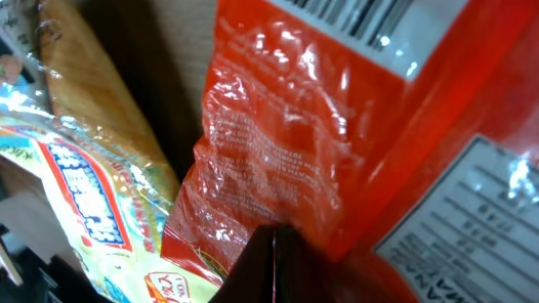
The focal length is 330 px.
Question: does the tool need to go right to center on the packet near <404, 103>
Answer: yes

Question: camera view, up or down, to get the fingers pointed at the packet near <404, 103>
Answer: up

